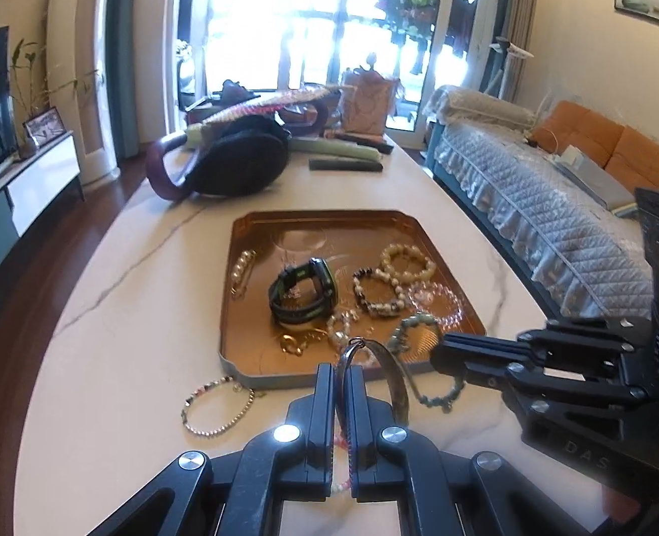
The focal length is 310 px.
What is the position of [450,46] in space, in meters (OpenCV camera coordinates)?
(0.940, -1.796, 1.865)

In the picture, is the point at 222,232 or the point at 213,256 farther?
the point at 222,232

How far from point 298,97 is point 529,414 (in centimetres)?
59.3

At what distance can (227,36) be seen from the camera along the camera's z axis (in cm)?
254.6

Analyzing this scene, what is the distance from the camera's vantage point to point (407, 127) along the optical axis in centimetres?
226.7

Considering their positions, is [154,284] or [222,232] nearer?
[154,284]

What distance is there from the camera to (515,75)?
1632 millimetres

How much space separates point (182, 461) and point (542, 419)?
0.396ft

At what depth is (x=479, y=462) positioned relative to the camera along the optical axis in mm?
61

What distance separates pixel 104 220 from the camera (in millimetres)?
1138

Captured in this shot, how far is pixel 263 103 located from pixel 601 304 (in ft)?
3.303

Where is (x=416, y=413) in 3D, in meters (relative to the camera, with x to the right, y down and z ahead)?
(0.071, 0.117, 0.223)

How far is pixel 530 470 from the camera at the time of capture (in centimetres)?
17.8

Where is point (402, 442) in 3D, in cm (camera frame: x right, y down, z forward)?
(2.0, 4.7, 7.2)

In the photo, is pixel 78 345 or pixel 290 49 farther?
pixel 290 49

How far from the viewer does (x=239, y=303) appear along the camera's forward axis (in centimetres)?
29.8

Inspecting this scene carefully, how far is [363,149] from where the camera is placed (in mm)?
644

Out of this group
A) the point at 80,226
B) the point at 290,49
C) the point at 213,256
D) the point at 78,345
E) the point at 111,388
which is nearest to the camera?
the point at 111,388

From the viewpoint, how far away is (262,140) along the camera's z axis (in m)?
0.395

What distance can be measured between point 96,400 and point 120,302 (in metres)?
0.119

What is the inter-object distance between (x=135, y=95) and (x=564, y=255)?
2.440 metres

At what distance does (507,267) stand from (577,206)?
25.31 inches

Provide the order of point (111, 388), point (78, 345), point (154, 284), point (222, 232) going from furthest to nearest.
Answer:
point (222, 232) → point (154, 284) → point (78, 345) → point (111, 388)
